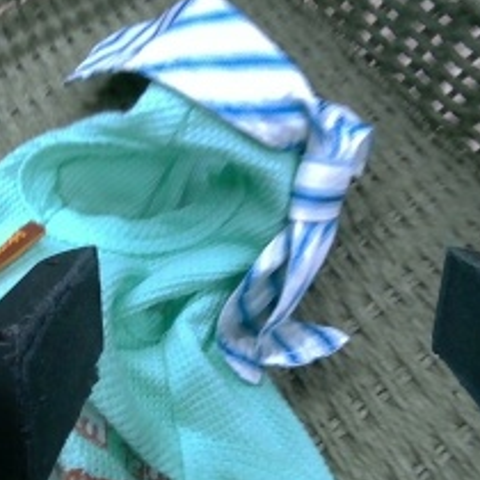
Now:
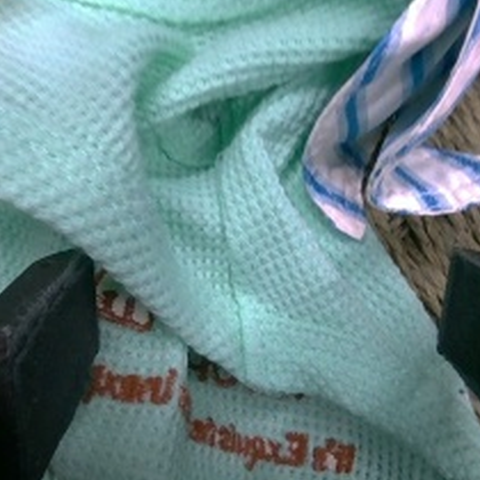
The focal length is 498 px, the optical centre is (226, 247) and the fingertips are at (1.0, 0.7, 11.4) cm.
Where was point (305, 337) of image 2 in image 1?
[223, 453]
